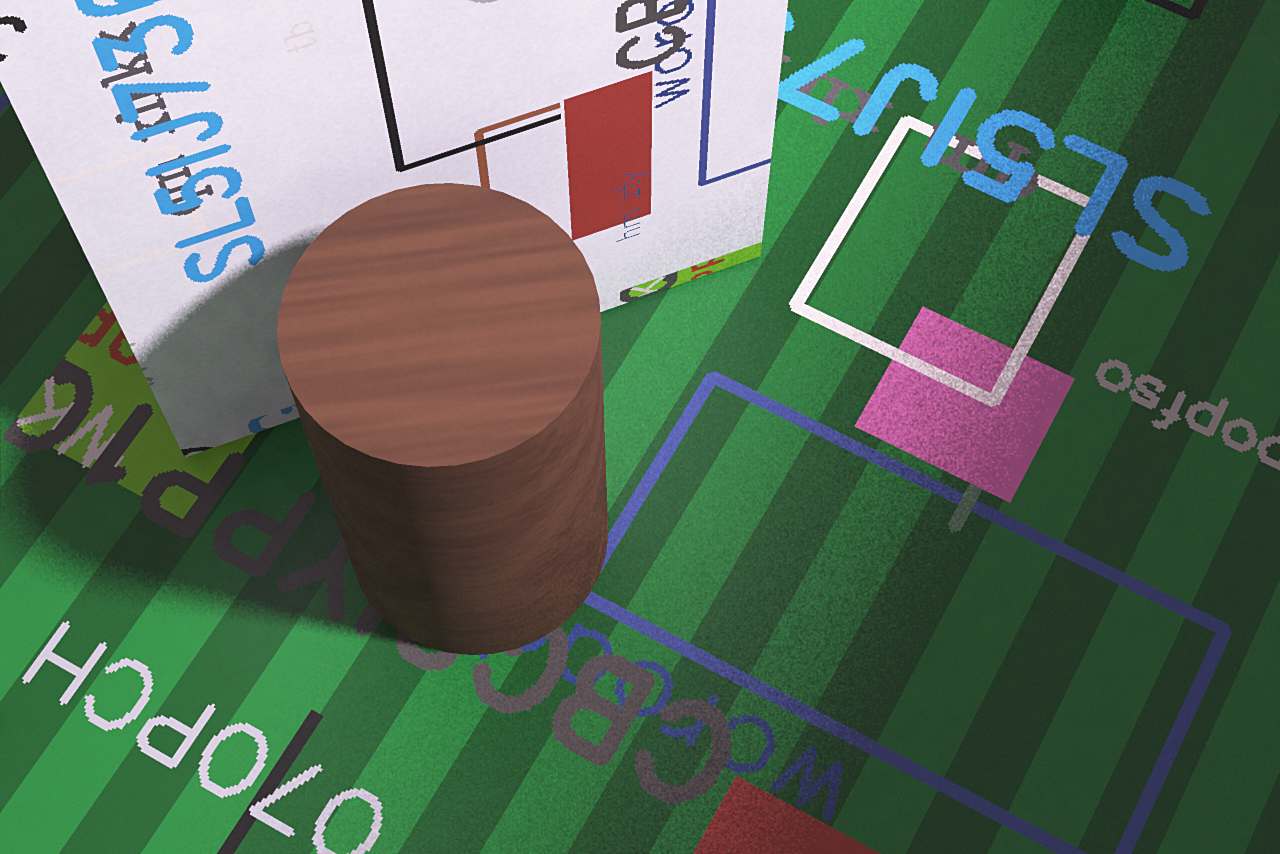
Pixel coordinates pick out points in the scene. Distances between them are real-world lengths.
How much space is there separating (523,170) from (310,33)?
0.049 metres

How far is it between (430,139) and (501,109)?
1.0 centimetres

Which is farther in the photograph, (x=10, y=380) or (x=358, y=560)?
(x=10, y=380)

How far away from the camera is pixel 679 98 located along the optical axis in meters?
0.272

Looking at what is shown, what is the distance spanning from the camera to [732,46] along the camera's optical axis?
10.47 inches

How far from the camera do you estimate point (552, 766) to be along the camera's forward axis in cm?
28.5

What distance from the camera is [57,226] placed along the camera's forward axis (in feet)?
1.064

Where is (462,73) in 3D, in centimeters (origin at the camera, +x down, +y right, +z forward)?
(-4.4, -2.2, 24.8)

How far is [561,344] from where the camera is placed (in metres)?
0.239

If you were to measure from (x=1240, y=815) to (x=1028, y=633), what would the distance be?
0.128 feet

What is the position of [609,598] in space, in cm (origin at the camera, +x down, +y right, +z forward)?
(2.6, -0.5, 29.6)

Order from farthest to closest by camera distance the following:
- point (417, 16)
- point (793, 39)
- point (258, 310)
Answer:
point (793, 39) > point (258, 310) > point (417, 16)

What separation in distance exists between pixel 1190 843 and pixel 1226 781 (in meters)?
0.011

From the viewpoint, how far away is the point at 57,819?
0.282 metres

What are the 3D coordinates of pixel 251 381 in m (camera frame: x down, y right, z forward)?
(-0.007, -0.057, 0.293)

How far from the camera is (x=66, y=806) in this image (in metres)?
0.282

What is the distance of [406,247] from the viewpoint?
0.245 meters

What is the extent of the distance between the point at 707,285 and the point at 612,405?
0.087 feet

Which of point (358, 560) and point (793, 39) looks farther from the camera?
point (793, 39)

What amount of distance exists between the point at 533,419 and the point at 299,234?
0.167 feet

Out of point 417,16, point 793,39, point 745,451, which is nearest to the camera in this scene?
point 417,16

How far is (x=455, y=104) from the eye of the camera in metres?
0.253

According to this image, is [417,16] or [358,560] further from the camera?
[358,560]
